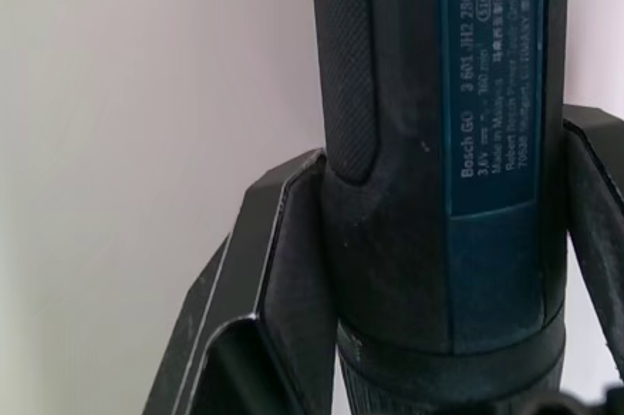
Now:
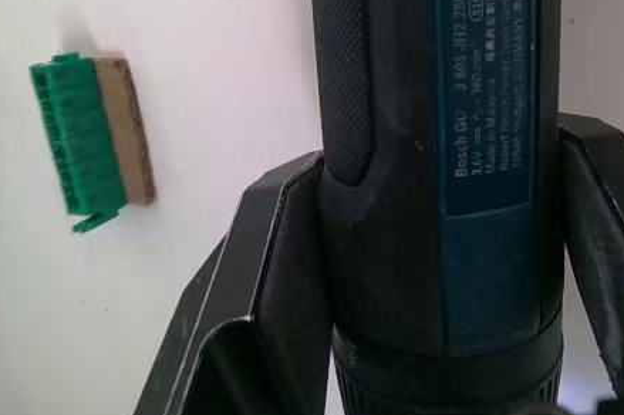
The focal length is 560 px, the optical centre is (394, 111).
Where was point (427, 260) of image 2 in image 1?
moved
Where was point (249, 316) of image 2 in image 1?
on the gripper
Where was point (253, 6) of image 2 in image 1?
out of view
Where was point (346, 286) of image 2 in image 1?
on the gripper
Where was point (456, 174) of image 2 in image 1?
moved
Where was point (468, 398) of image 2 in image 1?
moved
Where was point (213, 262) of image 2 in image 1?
on the gripper
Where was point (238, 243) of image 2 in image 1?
on the gripper
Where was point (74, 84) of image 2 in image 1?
out of view
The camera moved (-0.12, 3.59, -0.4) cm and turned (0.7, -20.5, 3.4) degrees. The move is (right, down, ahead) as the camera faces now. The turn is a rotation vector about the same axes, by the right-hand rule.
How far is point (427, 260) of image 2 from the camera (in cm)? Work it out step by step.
In image 1: it moved, so can't triangulate
Depth by eye: about 7.3 cm
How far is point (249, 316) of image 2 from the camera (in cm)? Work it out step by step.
In image 1: it moves with the camera, so can't triangulate
Depth by eye: about 6.1 cm
